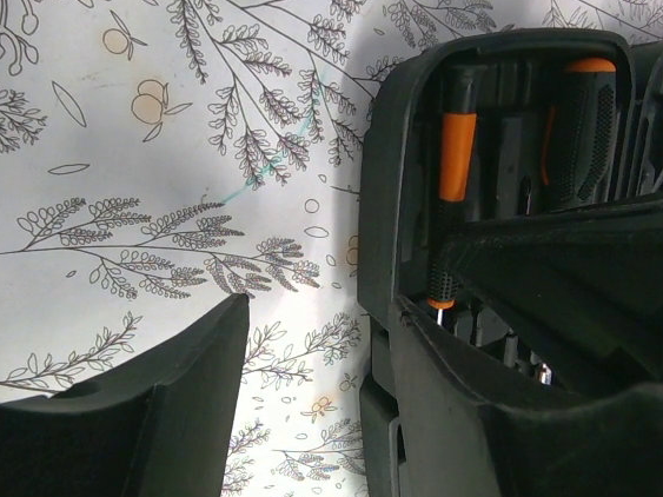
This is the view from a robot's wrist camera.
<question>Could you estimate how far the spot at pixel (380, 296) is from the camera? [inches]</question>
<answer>approximately 6.9in</answer>
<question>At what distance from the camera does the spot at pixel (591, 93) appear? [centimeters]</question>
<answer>approximately 20.0cm</answer>
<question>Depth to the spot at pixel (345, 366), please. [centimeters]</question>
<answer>approximately 21.2cm</answer>
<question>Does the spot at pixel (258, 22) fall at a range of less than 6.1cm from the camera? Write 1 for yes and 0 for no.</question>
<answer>0</answer>
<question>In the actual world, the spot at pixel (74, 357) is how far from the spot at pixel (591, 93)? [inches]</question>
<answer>approximately 9.1in</answer>
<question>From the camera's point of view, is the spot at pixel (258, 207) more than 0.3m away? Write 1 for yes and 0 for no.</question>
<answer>0</answer>
